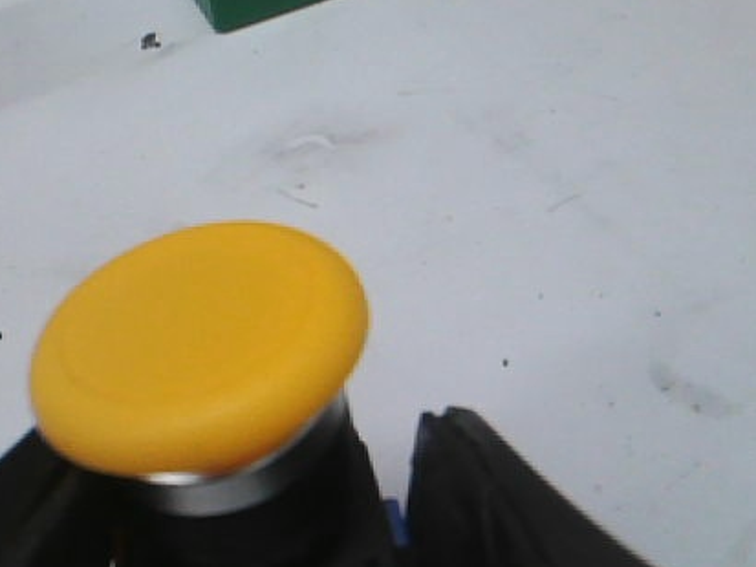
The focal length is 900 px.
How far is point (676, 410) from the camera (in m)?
0.175
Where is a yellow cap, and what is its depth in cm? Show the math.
Location: (193, 355)
Opposite edges: (37, 348), (361, 348)
Apparent size = 361 - 37 = 324 px
Physical size: about 3.6 cm
Depth = focal length * physical size / apparent size = 900 * 3.6 / 324 = 10.0 cm
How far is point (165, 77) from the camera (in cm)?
25.9
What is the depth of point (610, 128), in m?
0.229
